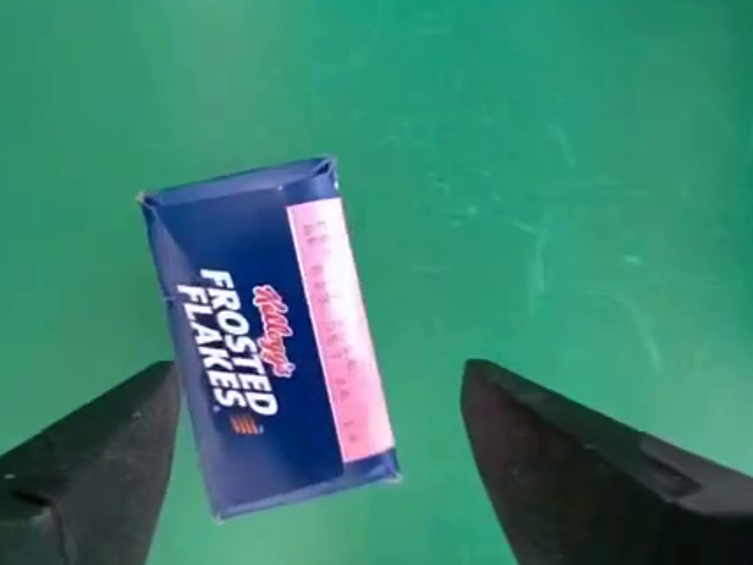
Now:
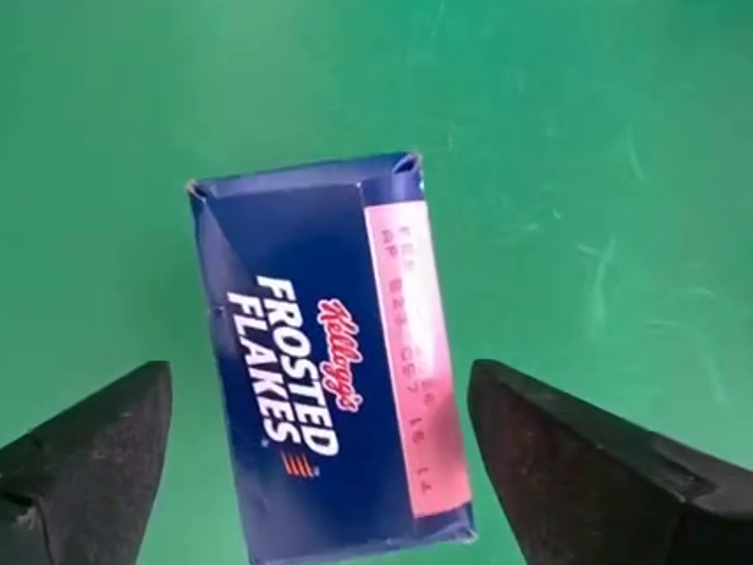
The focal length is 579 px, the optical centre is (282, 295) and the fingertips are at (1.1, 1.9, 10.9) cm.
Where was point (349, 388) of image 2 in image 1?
[283, 357]
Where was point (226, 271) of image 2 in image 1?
[175, 267]
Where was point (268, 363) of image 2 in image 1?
[214, 341]
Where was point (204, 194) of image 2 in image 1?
[153, 203]
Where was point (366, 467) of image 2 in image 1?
[301, 423]
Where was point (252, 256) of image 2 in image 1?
[196, 252]
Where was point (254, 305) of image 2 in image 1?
[199, 294]
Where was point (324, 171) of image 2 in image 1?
[253, 178]
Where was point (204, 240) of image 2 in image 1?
[156, 241]
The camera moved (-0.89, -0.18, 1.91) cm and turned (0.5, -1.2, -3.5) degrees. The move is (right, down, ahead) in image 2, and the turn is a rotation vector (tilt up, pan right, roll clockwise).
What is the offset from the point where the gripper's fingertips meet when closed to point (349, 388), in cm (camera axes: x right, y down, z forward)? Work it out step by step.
Same point in image 1: (283, 357)
Lens distortion: small
Corrected for the turn = (283, 357) rotated by (-0.5, 1.2, 3.5) degrees = (291, 362)
Shift in x = 291 − 349 = -58 px
Pixels from centre = 291 − 282 = 9 px
Depth = (focal length × move right − pixels from centre × move ahead) ÷ shift = (579 × (-0.89) − 9 × 1.91) ÷ (-58) = (-515.31 − 17.19) ÷ (-58) = -532.5 ÷ (-58) = 9.2 cm
Right of the camera = (x − centre x) × depth ÷ focal length = (349 − 282) × 9.2 ÷ 579 = 1.1 cm
Down from the camera = (y − centre y) × depth ÷ focal length = (388 − 295) × 9.2 ÷ 579 = 1.5 cm
Offset = (right, down, depth) − fingertips = (1.1, 1.5, 9.2) − (1.1, 1.9, 10.9) = (0.0, -0.4, -1.7) cm
Between the fingers? yes
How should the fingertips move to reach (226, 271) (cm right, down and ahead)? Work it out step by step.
Same point in image 1: (175, 267)
Lens distortion: small
Corrected for the turn = (175, 267) rotated by (-0.5, 1.2, 3.5) degrees = (189, 266)
Shift in x = 189 − 226 = -37 px
Pixels from centre = 189 − 282 = -93 px
Depth = (focal length × move right − pixels from centre × move ahead) ÷ shift = (579 × (-0.89) − (-93) × 1.91) ÷ (-37) = (-515.31 − (-177.63)) ÷ (-37) = -337.68 ÷ (-37) = 9.1 cm
Right of the camera = (x − centre x) × depth ÷ focal length = (226 − 282) × 9.1 ÷ 579 = -0.9 cm
Down from the camera = (y − centre y) × depth ÷ focal length = (271 − 295) × 9.1 ÷ 579 = -0.4 cm
Offset = (right, down, depth) − fingertips = (-0.9, -0.4, 9.1) − (1.1, 1.9, 10.9) = (-2.0, -2.3, -1.8) cm
Between the fingers? no
